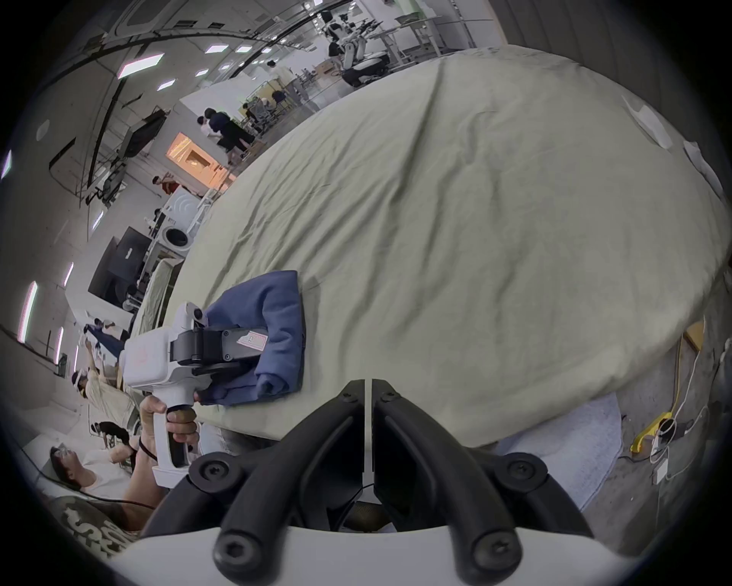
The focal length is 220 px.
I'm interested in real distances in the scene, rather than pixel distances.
Prompt: How far do you reckon point column 191, row 218 is from point column 524, row 188?
Response: 124.9 inches

Prompt: Point column 197, row 292: more than 10 inches from the lens or not? Return a boolean.
Response: True

Prompt: farther from camera: point column 422, row 386 than point column 191, row 218? Return a boolean.
Response: False

Prompt: Of point column 508, row 297 and point column 440, row 247, is the latter farther from the camera? Return a boolean.
Response: True

